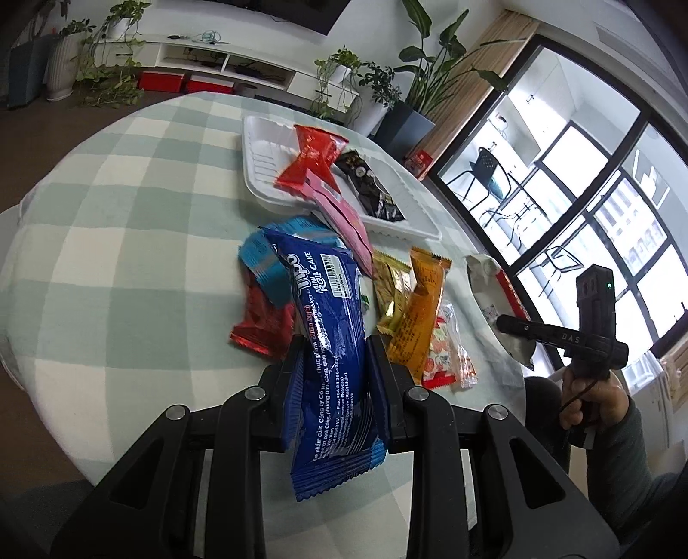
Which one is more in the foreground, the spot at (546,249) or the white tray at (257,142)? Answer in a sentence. Of the white tray at (257,142) and the spot at (546,249), the one nearer the lens is the white tray at (257,142).
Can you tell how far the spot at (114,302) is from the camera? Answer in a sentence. The range from the camera to the spot at (114,302) is 5.1 in.
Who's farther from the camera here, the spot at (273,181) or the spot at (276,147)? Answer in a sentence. Given the spot at (273,181) and the spot at (276,147), the farther one from the lens is the spot at (276,147).
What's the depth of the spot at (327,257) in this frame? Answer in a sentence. Judging by eye, the spot at (327,257) is 4.9 in from the camera.
